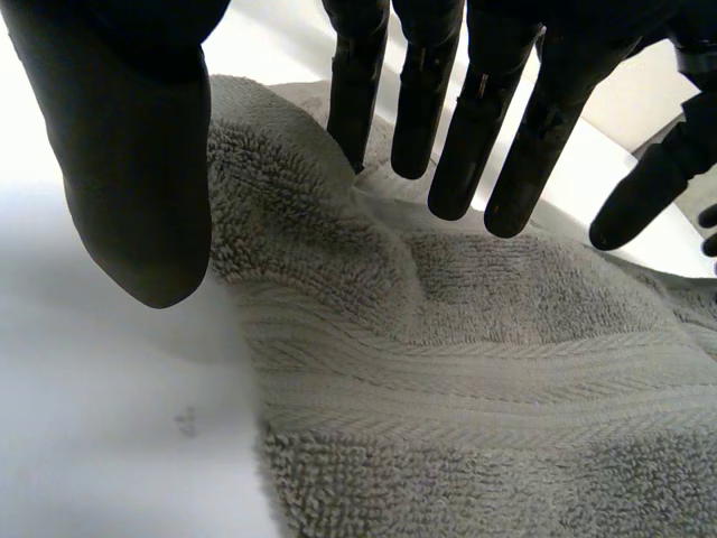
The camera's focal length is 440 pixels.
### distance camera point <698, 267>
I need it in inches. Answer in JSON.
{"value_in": 21.5}

